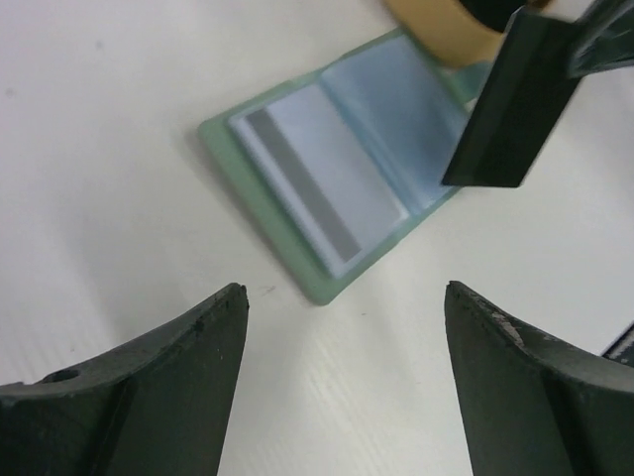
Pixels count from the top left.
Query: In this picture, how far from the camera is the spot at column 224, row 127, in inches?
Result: Approximately 8.0in.
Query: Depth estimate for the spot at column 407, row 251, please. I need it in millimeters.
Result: Close to 238mm.
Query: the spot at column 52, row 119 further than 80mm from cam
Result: Yes.
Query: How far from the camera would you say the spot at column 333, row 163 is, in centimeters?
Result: The depth is 22.2cm.
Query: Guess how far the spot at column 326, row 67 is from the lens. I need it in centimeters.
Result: About 23.7cm.
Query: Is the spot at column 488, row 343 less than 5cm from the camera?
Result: No.
